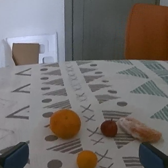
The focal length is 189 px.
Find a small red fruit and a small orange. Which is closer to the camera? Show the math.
Small red fruit: pixel (109, 128), depth: about 26.2 cm
Small orange: pixel (87, 160), depth: about 21.1 cm
Depths: 21.1 < 26.2
Closer: small orange
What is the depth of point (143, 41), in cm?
69.6
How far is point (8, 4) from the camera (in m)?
1.37
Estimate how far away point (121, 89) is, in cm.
37.2
